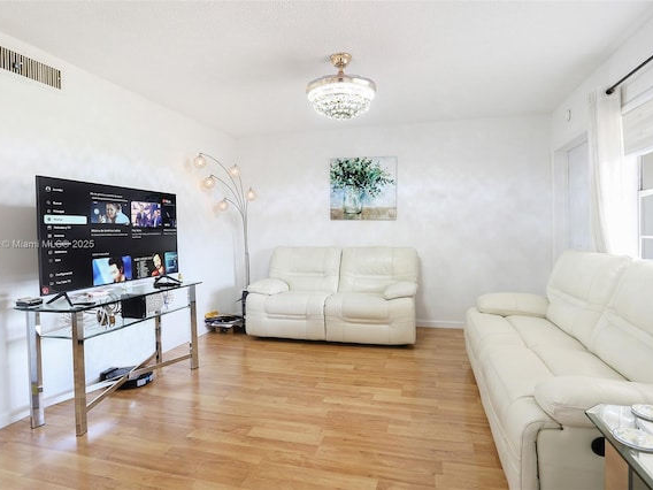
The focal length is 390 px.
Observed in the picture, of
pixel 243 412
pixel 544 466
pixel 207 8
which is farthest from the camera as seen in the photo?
pixel 243 412

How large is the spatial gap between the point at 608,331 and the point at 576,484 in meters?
1.04

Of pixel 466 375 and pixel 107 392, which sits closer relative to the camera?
pixel 107 392

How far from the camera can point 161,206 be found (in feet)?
10.9

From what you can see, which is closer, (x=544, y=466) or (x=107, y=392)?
(x=544, y=466)

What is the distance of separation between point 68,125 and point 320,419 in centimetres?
277

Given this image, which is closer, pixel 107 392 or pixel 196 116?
pixel 107 392

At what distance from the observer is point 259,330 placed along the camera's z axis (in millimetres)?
4300

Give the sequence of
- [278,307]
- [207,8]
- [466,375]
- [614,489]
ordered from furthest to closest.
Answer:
[278,307]
[466,375]
[207,8]
[614,489]

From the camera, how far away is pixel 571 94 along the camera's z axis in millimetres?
3799

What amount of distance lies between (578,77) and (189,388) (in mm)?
4075

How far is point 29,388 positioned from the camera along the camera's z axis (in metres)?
2.47

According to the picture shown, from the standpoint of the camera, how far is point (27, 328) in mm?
2408

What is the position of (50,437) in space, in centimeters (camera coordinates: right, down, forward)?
(-164, 114, 229)

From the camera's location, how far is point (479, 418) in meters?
2.52

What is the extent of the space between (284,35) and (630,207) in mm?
2754

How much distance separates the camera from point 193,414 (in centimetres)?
256

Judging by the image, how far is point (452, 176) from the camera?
15.6 feet

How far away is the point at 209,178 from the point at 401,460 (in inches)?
135

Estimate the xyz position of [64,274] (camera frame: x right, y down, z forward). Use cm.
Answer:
(-167, 19, 247)

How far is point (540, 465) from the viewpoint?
5.11ft

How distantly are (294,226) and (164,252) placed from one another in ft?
7.02

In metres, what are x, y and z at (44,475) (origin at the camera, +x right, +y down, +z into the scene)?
(-1.40, 1.14, 1.92)
